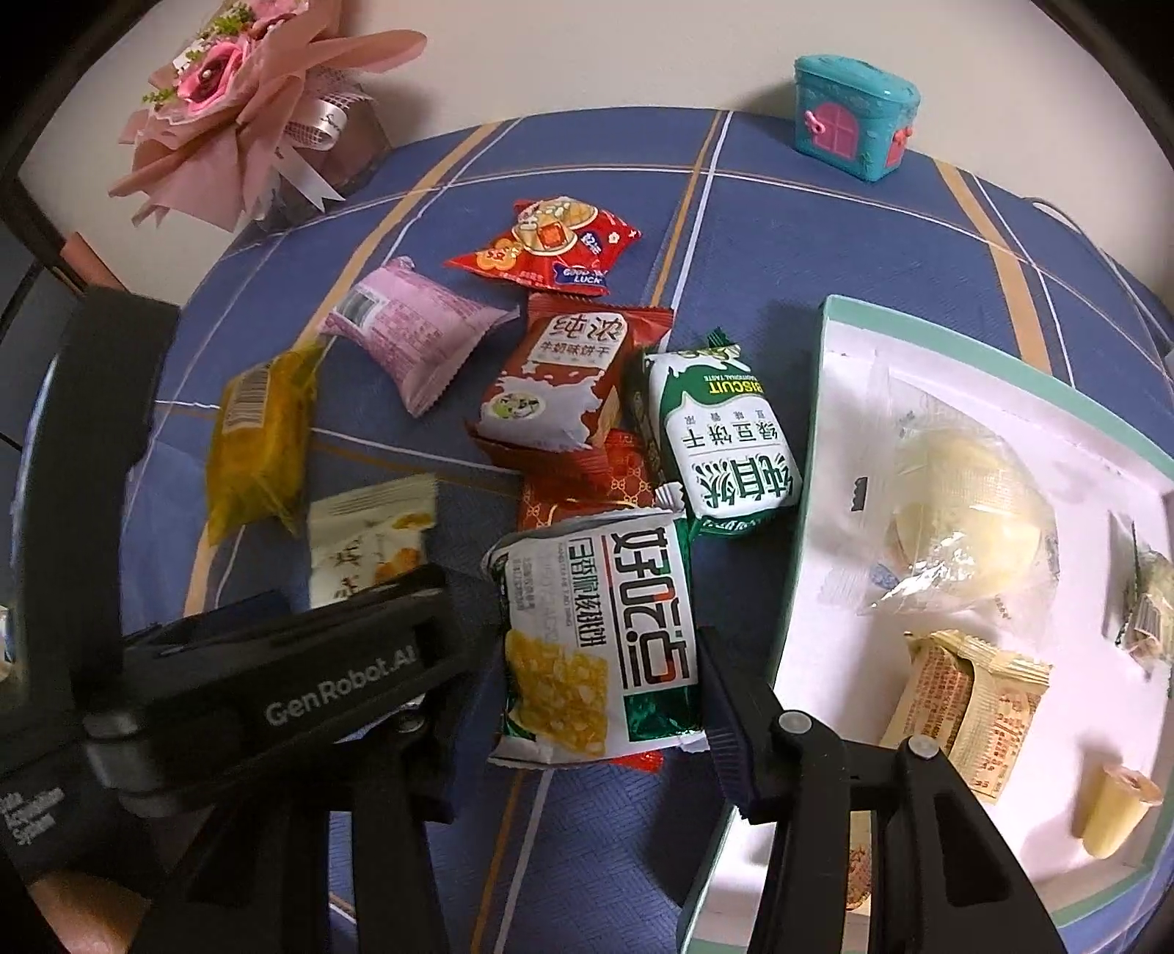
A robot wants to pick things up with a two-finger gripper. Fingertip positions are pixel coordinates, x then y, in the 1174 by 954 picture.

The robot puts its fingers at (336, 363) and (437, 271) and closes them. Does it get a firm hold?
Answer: Yes

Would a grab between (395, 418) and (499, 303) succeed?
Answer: No

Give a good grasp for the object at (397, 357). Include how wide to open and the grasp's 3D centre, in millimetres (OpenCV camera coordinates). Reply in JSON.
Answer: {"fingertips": [[359, 376], [454, 283]], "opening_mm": 69, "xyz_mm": [-96, -96, 202]}

